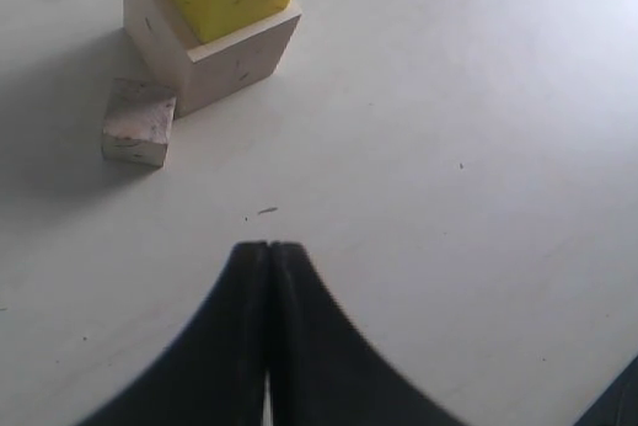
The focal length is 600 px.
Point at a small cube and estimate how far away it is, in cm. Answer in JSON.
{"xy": [140, 110], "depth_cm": 36.2}
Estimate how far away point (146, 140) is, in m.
0.35
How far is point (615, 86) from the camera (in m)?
0.50
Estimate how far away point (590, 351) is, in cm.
40.5
